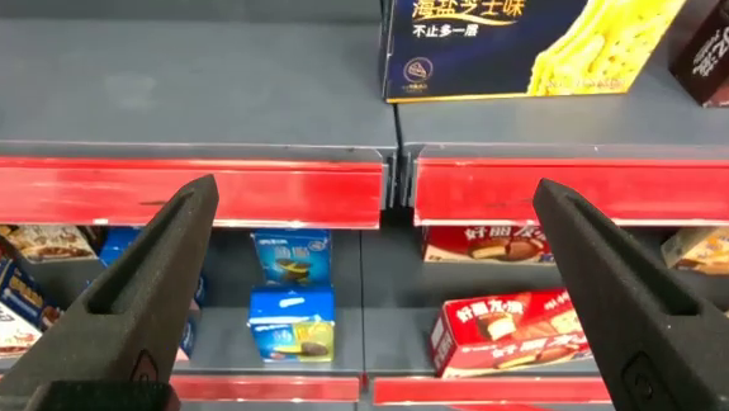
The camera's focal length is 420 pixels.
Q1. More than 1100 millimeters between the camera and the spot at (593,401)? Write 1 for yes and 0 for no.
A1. 0

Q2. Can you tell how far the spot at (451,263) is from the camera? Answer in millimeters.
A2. 662 millimeters.

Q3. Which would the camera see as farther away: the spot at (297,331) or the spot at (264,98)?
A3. The spot at (297,331).

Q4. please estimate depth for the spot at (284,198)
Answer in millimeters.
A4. 243 millimeters.

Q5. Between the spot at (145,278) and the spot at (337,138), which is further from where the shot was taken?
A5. The spot at (337,138).

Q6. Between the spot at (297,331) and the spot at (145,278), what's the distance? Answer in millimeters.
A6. 423 millimeters.

